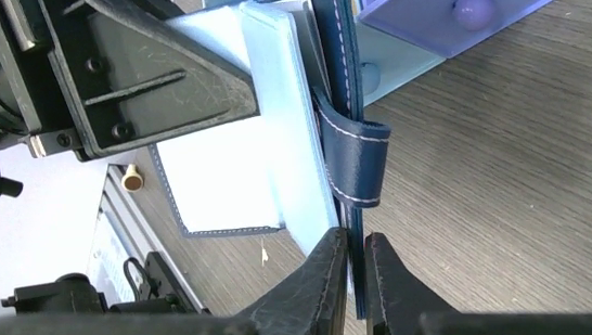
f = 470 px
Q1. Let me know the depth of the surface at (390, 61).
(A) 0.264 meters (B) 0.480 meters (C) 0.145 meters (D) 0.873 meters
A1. (A) 0.264 meters

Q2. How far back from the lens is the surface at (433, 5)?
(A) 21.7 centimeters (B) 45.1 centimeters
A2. (A) 21.7 centimeters

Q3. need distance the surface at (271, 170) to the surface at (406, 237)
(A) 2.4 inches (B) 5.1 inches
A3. (B) 5.1 inches

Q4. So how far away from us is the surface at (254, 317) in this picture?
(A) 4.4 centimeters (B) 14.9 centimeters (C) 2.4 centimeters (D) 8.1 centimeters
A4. (D) 8.1 centimeters

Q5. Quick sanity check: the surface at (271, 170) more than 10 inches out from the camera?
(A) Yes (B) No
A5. (B) No

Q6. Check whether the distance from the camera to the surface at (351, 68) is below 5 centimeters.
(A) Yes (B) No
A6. (B) No

